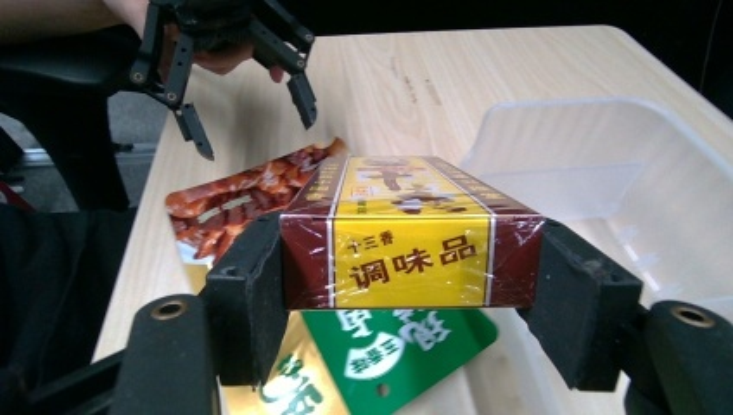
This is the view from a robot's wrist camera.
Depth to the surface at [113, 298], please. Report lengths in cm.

26.1

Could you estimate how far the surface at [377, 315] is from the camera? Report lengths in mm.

248

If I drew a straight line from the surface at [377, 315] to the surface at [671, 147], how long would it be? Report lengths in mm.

230

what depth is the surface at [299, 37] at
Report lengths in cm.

28.9

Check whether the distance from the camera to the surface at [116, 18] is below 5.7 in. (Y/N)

N.

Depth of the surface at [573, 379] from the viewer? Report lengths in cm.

7.4

